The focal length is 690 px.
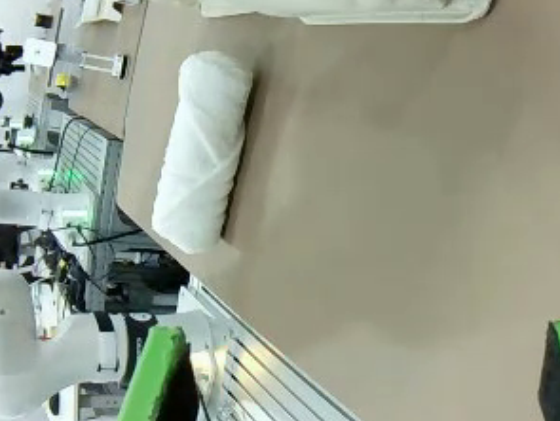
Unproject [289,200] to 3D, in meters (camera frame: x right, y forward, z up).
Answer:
(0.009, 0.656, 0.010)

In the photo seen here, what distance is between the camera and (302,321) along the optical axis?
0.614 metres

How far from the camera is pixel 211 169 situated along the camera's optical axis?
73.6 cm

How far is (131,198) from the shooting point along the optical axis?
1149mm

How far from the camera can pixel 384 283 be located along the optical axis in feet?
1.674

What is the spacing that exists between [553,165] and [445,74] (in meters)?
0.124

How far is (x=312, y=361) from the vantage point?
23.40 inches

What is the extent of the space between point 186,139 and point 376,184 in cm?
27.0

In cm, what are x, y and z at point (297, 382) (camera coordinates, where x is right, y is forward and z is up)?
(2.0, 91.4, -23.2)

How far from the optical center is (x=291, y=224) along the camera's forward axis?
646 millimetres

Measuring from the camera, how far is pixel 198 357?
112.7cm

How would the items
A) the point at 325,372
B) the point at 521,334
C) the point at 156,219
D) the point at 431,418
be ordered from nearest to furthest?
1. the point at 521,334
2. the point at 431,418
3. the point at 325,372
4. the point at 156,219

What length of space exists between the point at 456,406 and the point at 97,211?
191.4 centimetres

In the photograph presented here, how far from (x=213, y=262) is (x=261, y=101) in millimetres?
200

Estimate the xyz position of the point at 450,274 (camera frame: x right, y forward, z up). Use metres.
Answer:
(0.112, 0.446, -0.043)

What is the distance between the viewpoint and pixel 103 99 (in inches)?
93.95

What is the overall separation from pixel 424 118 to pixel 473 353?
174 millimetres

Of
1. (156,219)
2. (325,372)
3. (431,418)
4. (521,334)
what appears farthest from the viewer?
(156,219)

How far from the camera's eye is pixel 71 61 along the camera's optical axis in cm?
298.3

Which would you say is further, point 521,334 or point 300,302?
point 300,302

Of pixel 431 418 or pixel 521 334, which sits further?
pixel 431 418

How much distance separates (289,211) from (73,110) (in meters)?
2.495
